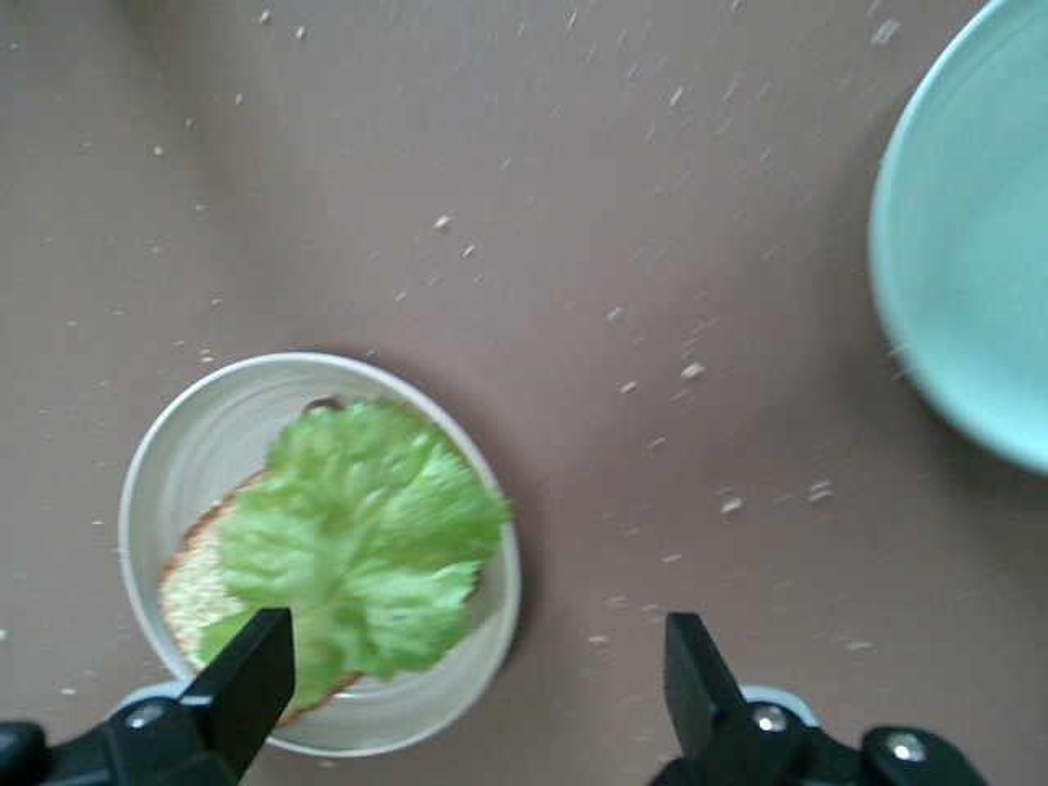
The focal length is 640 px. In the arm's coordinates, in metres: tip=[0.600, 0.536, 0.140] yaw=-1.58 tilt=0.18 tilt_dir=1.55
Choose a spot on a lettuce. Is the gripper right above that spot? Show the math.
Lettuce: at (364, 533)
Where the gripper would land: (557, 488)
Error right in the picture ≈ -0.072 m
Error up in the picture ≈ -0.007 m
Picture right, in the arm's axes = (cos(yaw), sin(yaw)) = (cos(-1.58), sin(-1.58)) = (-0.009, -1.000)
Picture up, in the arm's axes = (-sin(yaw), cos(yaw)) = (1.000, -0.009)
Move = error right · picture right + error up · picture up = -0.072 · (-0.009, -1.000) + (-0.007) · (1.000, -0.009) = (-0.006, 0.072) m
Goal = tip + move = (0.600, 0.536) + (-0.006, 0.072) = (0.594, 0.608) m
Length of the move = √((-0.006)² + 0.072²) = 0.072 m
Lined up (within 0.02 m)? 0.072 ≥ 0.02, so no
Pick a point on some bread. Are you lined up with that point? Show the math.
Bread: at (192, 600)
Where the gripper would land: (557, 488)
Error right in the picture ≈ -0.178 m
Error up in the picture ≈ -0.056 m
Picture right, in the arm's axes = (cos(yaw), sin(yaw)) = (cos(-1.58), sin(-1.58)) = (-0.009, -1.000)
Picture up, in the arm's axes = (-sin(yaw), cos(yaw)) = (1.000, -0.009)
Move = error right · picture right + error up · picture up = -0.178 · (-0.009, -1.000) + (-0.056) · (1.000, -0.009) = (-0.054, 0.179) m
Goal = tip + move = (0.600, 0.536) + (-0.054, 0.179) = (0.546, 0.715) m
Length of the move = √((-0.054)² + 0.179²) = 0.187 m
Lined up (within 0.02 m)? 0.187 ≥ 0.02, so no
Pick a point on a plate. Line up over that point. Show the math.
Plate: at (162, 451)
Where the gripper would land: (557, 488)
Error right in the picture ≈ -0.189 m
Error up in the picture ≈ 0.018 m
Picture right, in the arm's axes = (cos(yaw), sin(yaw)) = (cos(-1.58), sin(-1.58)) = (-0.009, -1.000)
Picture up, in the arm's axes = (-sin(yaw), cos(yaw)) = (1.000, -0.009)
Move = error right · picture right + error up · picture up = -0.189 · (-0.009, -1.000) + 0.018 · (1.000, -0.009) = (0.020, 0.189) m
Goal = tip + move = (0.600, 0.536) + (0.020, 0.189) = (0.620, 0.725) m
Length of the move = √(0.020² + 0.189²) = 0.190 m
Lined up already (within 0.02 m)? 0.190 ≥ 0.02, so no
